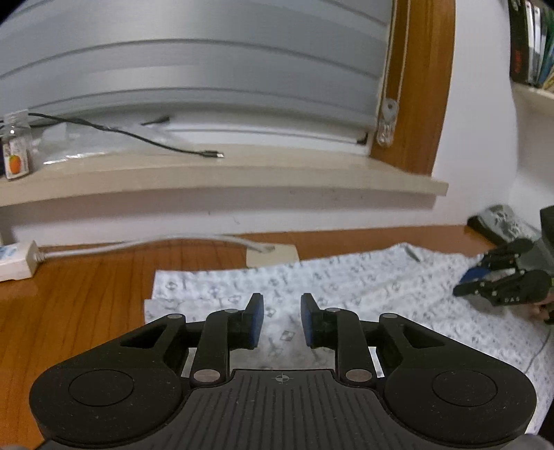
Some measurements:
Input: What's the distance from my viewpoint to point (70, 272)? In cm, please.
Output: Approx. 23.4 cm.
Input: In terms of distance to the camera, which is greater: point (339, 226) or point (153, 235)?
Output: Point (339, 226).
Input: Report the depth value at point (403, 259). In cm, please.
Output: Approx. 35.8 cm.
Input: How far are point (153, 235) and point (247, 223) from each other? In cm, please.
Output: Approx. 13.4 cm.
